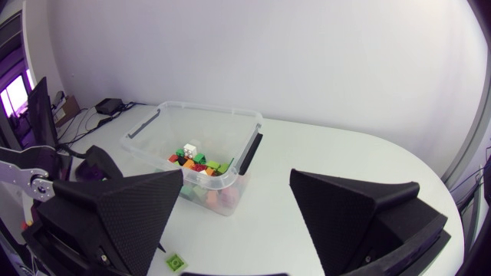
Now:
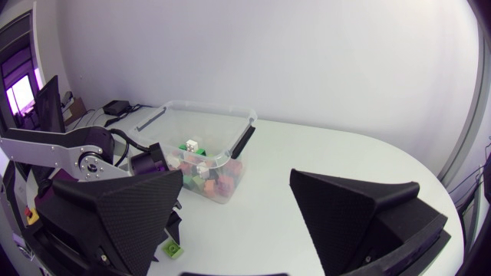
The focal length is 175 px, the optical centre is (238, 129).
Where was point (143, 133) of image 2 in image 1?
[135, 139]
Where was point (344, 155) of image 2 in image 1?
[351, 157]
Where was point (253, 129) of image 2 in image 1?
[260, 136]
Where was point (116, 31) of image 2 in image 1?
[107, 26]
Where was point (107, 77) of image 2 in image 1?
[99, 75]
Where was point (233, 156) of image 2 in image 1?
[241, 173]
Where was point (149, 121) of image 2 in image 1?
[142, 126]
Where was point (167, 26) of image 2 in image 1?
[160, 19]
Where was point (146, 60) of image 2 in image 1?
[138, 56]
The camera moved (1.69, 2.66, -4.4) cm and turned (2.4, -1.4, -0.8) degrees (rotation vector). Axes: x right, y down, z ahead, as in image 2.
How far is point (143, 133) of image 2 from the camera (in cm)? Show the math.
Match in image 1: (135, 139)
Lens distortion: too large to triangulate
Estimated depth ~ 42.3 cm
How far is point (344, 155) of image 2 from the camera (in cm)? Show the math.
Match in image 1: (351, 157)
Lens distortion: too large to triangulate
Estimated depth ~ 48.1 cm
